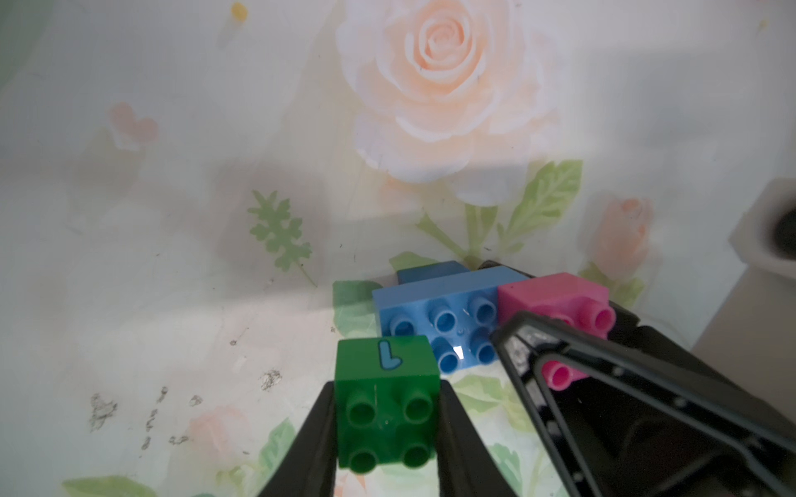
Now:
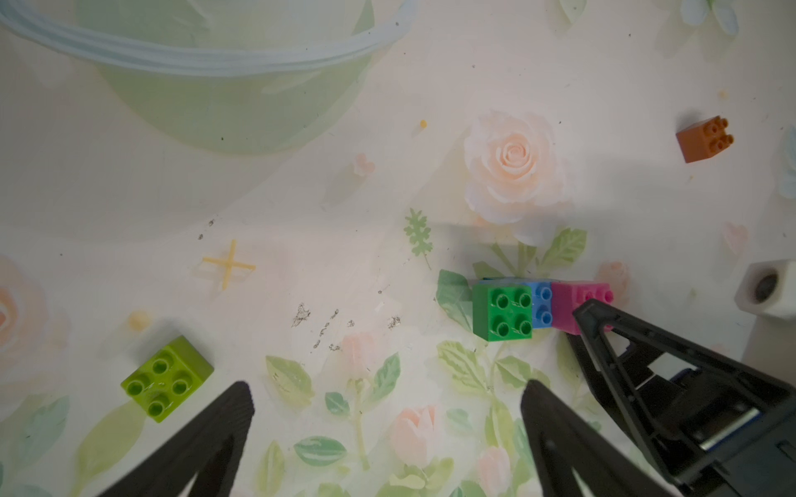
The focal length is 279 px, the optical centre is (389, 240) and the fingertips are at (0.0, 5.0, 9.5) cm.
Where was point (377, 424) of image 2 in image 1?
out of view
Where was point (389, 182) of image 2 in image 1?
[199, 152]
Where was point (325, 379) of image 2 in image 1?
[177, 483]
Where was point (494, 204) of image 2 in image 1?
[414, 149]
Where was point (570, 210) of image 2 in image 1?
[553, 130]
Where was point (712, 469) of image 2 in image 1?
out of view
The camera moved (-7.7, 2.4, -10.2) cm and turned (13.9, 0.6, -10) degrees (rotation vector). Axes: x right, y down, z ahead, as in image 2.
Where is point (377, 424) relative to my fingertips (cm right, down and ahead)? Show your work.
Match in image 1: out of view, so can't triangulate
Estimated depth ≈ 21.6 cm
Right of the camera ≈ -1.0 cm
Down from the camera ≈ 13.4 cm
From the fingertips = (right, down, depth) − fingertips = (-1.0, 13.4, 21.6) − (0.0, 5.0, 9.5) = (-1.0, 8.4, 12.1) cm
Is that point where the fingertips would close? no
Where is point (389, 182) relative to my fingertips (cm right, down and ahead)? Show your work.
Match in image 1: (199, 152)
Lens distortion: small
With the camera's turn undone = (199, 152) rotated by (-13.9, -0.6, 10) degrees = (217, 192)
Shift in x = 217 − 389 = -172 px
Pixels from centre = 217 − 389 = -172 px
Depth = (focal length × move right − pixels from centre × move ahead) ÷ shift = (279 × (-7.7) − (-172) × (-10.2)) ÷ (-172) = (-2148.3 − 1754.4) ÷ (-172) = -3902.7 ÷ (-172) = 22.7 cm
Right of the camera ≈ 0.0 cm
Down from the camera ≈ -4.4 cm
From the fingertips = (right, down, depth) − fingertips = (0.0, -4.4, 22.7) − (0.0, 5.0, 9.5) = (0.0, -9.4, 13.2) cm
Is that point where the fingertips would close? no
